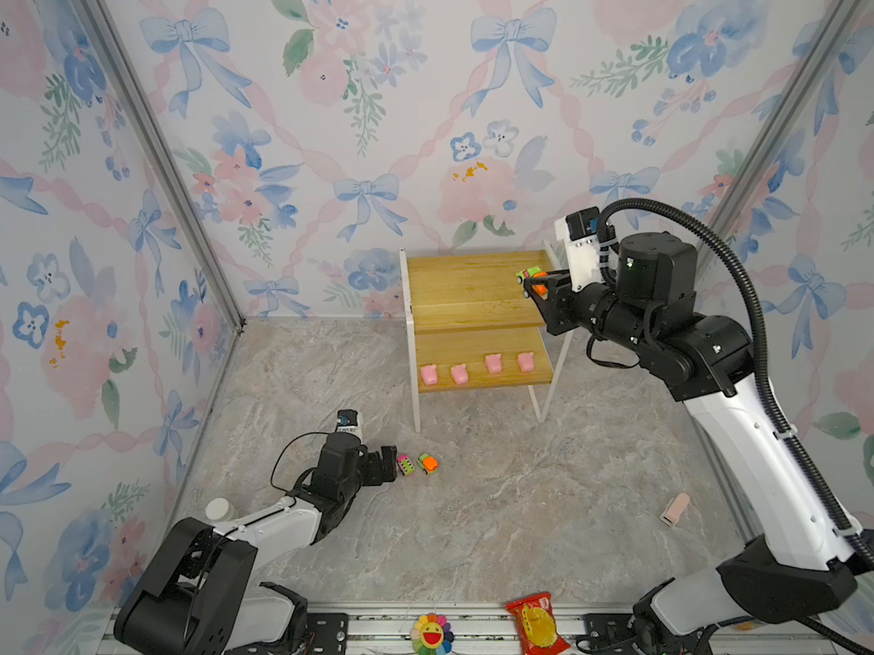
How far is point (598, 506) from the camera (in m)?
0.90
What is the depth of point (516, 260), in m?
0.87
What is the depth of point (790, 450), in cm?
40.9
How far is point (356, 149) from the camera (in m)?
0.91
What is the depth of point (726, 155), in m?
0.91
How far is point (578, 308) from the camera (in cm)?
54.1
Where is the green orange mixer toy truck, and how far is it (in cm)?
(429, 464), 93.3 cm
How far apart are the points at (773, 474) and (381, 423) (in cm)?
74.7
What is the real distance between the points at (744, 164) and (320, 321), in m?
1.03
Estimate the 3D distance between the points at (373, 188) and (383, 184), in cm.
2.3
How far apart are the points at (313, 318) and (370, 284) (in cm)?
20.5
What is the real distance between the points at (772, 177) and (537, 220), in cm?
45.0
